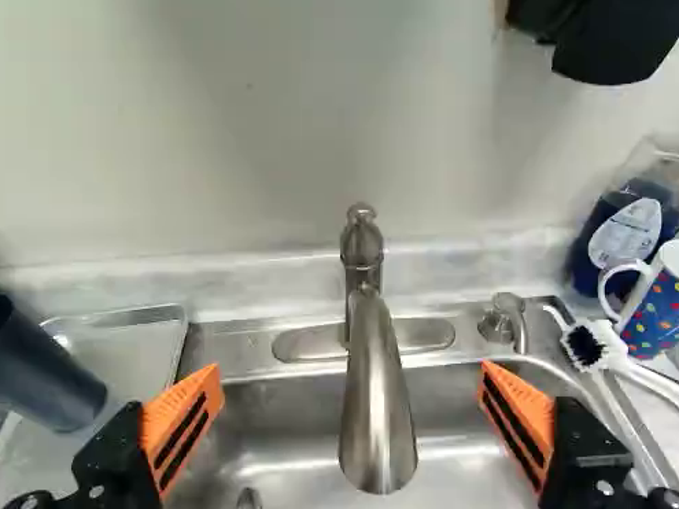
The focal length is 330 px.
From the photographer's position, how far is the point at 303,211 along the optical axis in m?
0.448

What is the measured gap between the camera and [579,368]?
39.6 centimetres

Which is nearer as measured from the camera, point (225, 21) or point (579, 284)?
point (225, 21)

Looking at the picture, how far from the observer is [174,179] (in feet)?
1.343

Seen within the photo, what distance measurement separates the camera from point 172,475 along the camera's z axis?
12.6 centimetres

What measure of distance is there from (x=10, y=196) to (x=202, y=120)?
268 millimetres

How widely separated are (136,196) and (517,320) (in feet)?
1.607

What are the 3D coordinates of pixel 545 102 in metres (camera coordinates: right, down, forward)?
(0.224, -0.164, 0.371)

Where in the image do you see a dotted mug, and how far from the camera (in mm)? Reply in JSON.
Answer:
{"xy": [678, 301], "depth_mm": 338}

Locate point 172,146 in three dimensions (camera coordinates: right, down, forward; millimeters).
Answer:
(-185, -118, 384)

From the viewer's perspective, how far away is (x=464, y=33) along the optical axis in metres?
0.330

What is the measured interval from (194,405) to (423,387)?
1.264ft

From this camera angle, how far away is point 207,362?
1.482ft

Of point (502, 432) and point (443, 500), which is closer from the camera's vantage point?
point (502, 432)

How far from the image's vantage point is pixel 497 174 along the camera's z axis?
425mm

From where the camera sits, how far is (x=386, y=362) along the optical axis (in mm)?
207

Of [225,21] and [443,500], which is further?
[443,500]

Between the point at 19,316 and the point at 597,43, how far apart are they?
1.798 feet
